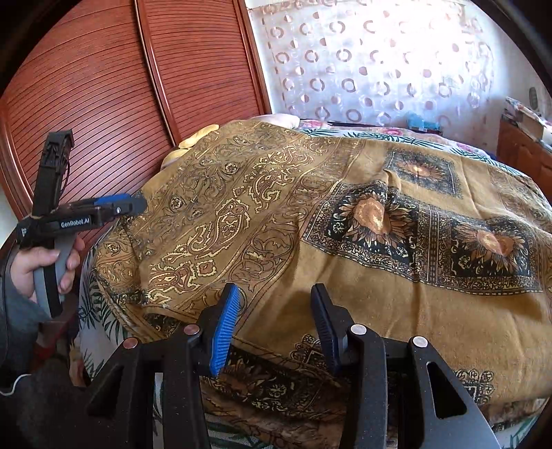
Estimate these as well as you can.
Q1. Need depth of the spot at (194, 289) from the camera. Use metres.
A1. It's roughly 0.125 m from the lens.

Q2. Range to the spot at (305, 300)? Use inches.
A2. Roughly 4.2 in.

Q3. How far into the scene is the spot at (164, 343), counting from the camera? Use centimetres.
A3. The spot at (164, 343) sits about 6.8 cm away.

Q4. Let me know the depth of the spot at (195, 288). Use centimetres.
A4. About 12.5 cm.

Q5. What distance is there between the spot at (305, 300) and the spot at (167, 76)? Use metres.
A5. Looks like 0.952 m.

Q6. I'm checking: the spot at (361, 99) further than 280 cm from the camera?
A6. Nope

